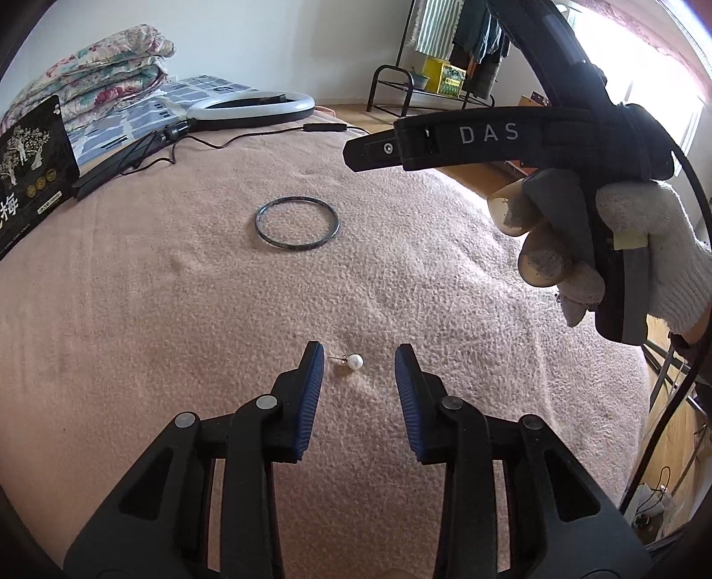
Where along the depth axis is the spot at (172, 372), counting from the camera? Roughly 0.122 meters from the viewpoint.
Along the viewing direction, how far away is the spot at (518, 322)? Maybe 0.190 meters.
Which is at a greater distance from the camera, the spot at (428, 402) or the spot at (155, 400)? The spot at (155, 400) is further.
